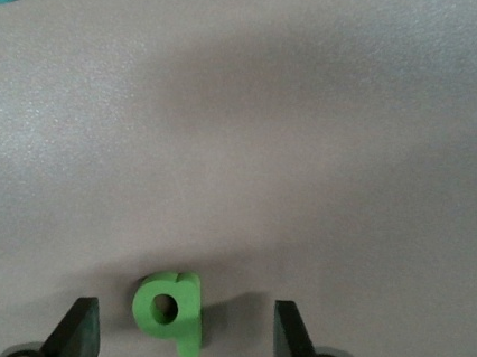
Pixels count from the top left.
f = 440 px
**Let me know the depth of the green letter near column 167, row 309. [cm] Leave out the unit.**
16.7

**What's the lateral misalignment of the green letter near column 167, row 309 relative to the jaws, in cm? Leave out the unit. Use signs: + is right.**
-0.7

